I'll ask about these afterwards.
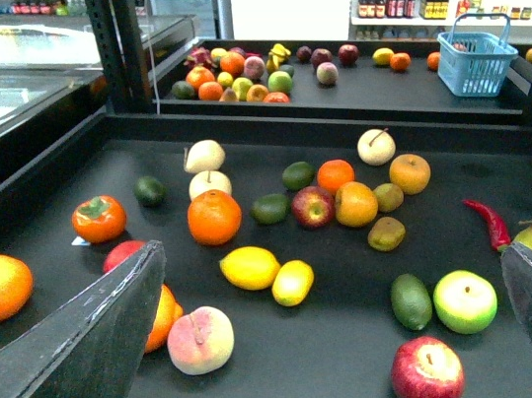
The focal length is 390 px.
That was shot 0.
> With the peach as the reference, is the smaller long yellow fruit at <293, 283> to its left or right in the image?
right
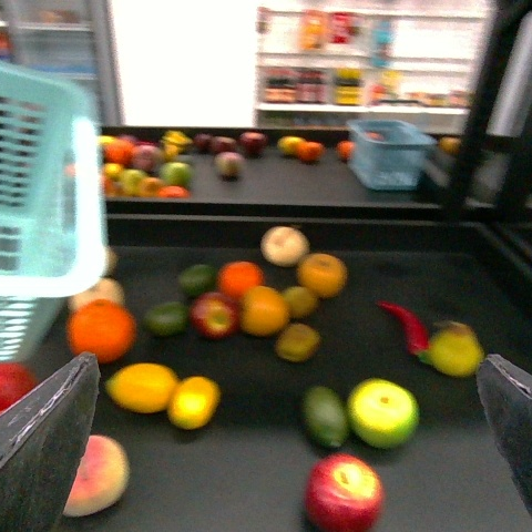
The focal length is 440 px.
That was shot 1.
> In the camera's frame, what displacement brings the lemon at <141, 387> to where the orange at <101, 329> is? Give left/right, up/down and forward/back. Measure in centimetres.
left: 7.6 cm / up: 6.9 cm / forward: 6.7 cm
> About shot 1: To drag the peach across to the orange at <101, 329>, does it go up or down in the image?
up
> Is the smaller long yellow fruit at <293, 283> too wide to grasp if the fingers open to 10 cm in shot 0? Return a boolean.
false
